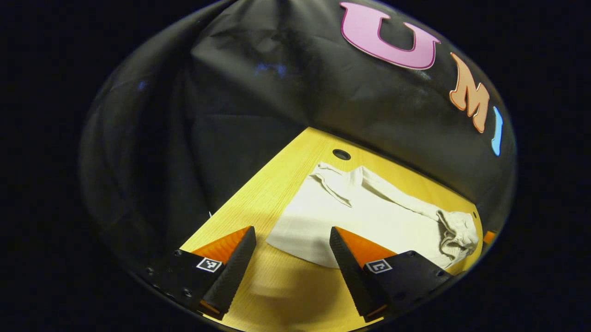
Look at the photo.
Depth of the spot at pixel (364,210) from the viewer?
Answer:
234 mm
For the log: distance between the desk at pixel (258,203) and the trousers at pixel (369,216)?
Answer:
190 mm
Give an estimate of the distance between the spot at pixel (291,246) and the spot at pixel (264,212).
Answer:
70 mm
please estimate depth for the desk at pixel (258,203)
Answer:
218 mm
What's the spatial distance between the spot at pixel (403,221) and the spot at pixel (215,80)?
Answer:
639 mm
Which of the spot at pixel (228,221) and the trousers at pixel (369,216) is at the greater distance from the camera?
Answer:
The trousers at pixel (369,216)
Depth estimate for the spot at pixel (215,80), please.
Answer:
327 mm
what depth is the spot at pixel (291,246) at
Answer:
160 mm
